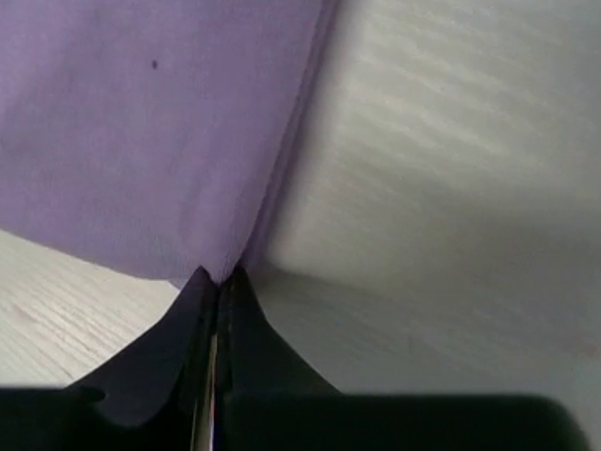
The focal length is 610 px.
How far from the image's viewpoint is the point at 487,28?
0.337ft

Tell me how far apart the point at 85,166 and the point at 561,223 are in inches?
4.21

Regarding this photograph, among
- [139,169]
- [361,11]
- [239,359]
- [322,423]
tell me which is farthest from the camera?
[139,169]

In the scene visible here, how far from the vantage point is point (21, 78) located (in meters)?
0.14

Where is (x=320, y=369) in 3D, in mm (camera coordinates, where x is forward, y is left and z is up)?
(148, -5, -34)

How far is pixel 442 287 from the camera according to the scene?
0.12 metres

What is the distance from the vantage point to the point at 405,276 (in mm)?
127

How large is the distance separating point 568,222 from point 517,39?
3.2cm

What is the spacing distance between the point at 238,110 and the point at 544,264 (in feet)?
0.21

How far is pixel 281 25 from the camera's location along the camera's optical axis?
11.2cm

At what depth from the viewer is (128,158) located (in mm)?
141

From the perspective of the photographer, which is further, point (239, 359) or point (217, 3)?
point (217, 3)

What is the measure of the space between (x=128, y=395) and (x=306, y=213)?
6.8 cm

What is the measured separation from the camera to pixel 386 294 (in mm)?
131

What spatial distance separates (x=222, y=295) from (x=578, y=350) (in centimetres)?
6.8

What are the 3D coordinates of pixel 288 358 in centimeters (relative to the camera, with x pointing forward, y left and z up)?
(9.0, 0.2, -1.9)

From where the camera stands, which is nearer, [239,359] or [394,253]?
[239,359]

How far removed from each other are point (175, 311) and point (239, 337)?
0.02m

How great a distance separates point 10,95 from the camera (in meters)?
0.15

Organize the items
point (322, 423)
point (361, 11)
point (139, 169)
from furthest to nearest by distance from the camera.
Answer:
point (139, 169)
point (361, 11)
point (322, 423)

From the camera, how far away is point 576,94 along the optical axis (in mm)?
100

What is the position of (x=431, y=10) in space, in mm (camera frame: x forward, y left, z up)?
(106, -22, 37)
